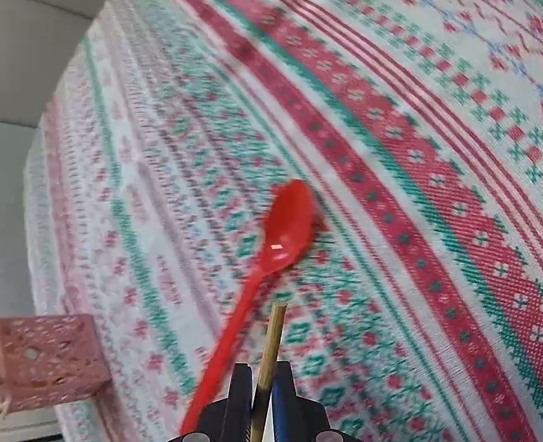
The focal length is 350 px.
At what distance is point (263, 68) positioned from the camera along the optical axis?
0.202m

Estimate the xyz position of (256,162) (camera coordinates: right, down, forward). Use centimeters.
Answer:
(-0.8, -3.3, 19.6)

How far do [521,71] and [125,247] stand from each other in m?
0.289

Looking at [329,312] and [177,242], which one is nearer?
[329,312]

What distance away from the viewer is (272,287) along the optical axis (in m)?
0.178

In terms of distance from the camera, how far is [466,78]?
131 millimetres

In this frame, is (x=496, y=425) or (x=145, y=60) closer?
(x=496, y=425)

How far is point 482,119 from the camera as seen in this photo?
0.125 m

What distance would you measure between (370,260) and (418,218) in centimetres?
2.8

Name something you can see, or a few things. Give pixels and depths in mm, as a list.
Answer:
- pink basket (47, 362): 229 mm
- red plastic spoon (290, 232): 169 mm

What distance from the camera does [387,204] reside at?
0.148 meters

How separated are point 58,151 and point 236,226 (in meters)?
0.387

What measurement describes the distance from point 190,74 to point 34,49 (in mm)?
857

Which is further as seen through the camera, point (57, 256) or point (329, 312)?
point (57, 256)

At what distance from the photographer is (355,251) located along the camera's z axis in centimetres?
15.3

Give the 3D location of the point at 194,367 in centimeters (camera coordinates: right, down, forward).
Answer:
(-4.9, 9.2, 20.4)

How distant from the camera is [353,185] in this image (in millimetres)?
159

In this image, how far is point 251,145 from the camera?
0.654 ft
